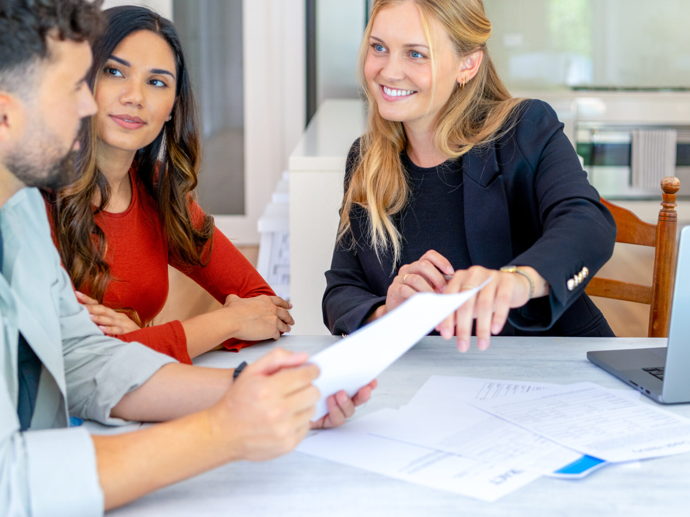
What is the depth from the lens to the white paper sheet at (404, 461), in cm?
91.0
